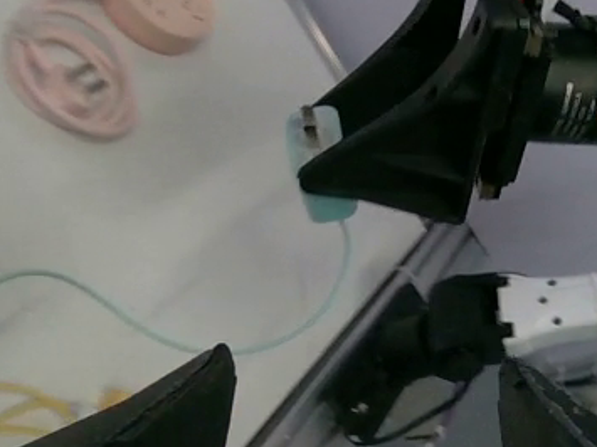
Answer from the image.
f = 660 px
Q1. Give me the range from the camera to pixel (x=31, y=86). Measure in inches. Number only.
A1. 19.5

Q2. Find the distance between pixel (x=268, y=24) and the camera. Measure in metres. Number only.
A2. 0.735

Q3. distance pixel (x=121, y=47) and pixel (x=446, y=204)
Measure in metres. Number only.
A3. 0.372

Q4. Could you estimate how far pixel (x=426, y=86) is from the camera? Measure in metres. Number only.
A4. 0.282

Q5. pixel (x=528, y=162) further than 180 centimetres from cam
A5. No.

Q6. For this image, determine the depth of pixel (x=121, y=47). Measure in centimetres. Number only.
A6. 58.4

